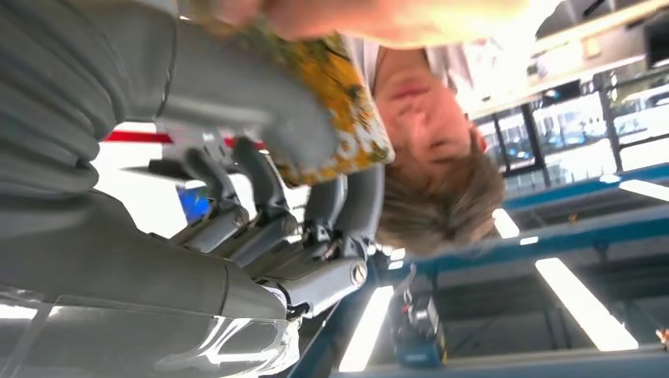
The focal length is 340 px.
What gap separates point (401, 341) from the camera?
6.794 ft

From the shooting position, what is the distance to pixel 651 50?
7.662ft

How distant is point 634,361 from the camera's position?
170.4 cm

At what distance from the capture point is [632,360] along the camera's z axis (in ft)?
5.59

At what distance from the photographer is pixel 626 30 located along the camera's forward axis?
2333 mm

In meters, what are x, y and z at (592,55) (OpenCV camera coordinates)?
(1.855, -0.989, 2.406)

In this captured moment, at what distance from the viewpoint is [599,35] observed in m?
2.36

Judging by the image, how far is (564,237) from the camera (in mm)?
3380

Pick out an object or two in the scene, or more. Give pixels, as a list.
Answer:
- card [340,101]

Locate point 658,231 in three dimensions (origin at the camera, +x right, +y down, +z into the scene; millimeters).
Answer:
(3088, 359, 3203)

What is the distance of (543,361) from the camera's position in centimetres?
183.4
